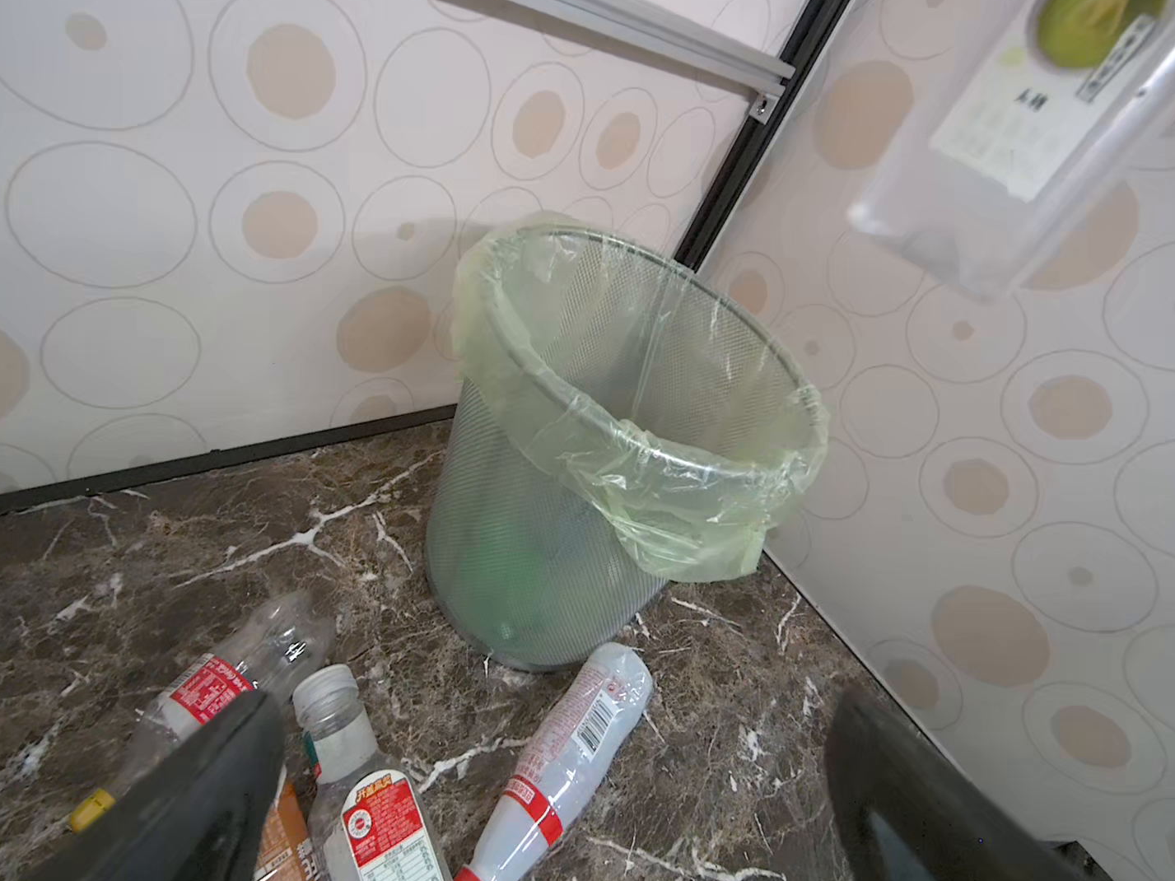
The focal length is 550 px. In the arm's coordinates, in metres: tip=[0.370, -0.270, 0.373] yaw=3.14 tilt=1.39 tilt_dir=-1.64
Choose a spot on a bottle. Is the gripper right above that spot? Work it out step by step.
Bottle: pixel (567, 757)
Going straight down, the gripper lands: below the image
Gap right in the image ≈ 0.131 m
Gap up in the image ≈ 0.130 m
Image right, in the arm's axes = (cos(yaw), sin(yaw)) = (cos(3.14), sin(3.14)) = (-1.000, 0.002)
Image up, in the arm's axes = (-sin(yaw), cos(yaw)) = (-0.002, -1.000)
Move = gap right × image right + gap up × image up = 0.131 × (-1.000, 0.002) + 0.130 × (-0.002, -1.000) = (-0.131, -0.130) m
Target = tip + move = (0.370, -0.270) + (-0.131, -0.130) = (0.239, -0.400) m
Length of the move = √((-0.131)² + (-0.130)²) = 0.185 m
Lined up (within 0.02 m)? 0.185 ≥ 0.02, so no
